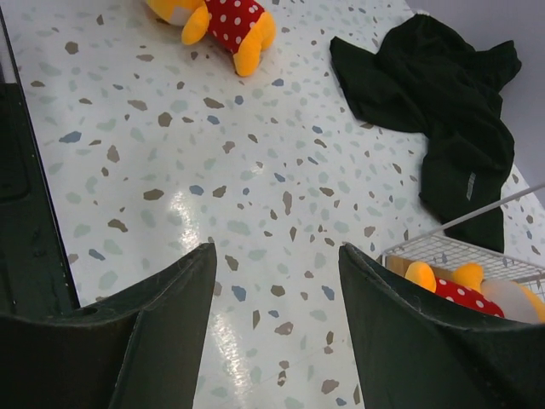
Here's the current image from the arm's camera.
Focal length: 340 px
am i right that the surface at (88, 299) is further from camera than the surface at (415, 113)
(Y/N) N.
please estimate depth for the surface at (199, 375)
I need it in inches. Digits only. 11.8
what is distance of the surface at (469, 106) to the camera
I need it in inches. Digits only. 19.5
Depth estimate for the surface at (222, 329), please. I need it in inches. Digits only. 12.7
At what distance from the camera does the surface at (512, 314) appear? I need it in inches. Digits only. 13.3
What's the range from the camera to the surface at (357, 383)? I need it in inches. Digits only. 13.7
